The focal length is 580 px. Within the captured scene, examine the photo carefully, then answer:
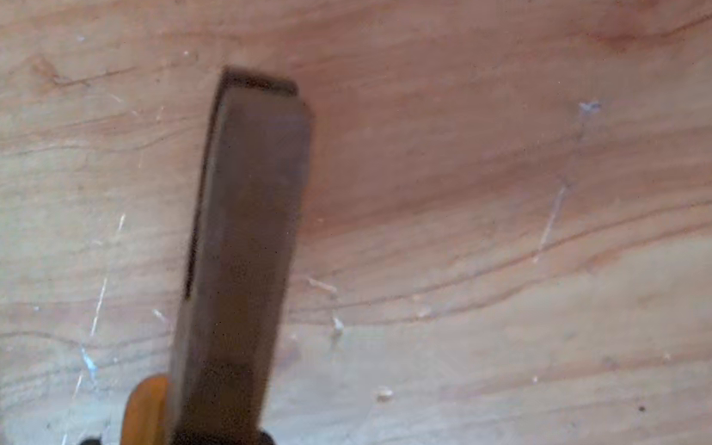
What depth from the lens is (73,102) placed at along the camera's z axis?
0.407ft

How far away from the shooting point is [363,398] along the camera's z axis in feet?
0.482

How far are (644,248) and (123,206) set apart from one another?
0.371 ft

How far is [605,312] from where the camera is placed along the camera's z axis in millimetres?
149

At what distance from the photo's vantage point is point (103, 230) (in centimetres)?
13.1

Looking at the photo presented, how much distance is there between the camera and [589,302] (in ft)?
0.486

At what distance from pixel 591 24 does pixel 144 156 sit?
0.324 feet

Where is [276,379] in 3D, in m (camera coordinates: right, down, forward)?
(-0.020, 0.034, 0.144)

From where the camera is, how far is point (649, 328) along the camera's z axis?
151mm

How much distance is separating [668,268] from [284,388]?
3.33 inches

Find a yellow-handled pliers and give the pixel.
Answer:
(246, 242)

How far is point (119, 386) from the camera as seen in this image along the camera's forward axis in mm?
140

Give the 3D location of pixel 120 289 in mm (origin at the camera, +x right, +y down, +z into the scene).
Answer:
(-57, 16, 135)

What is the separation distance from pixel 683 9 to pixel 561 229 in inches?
1.86

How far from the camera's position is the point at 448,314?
0.476 ft
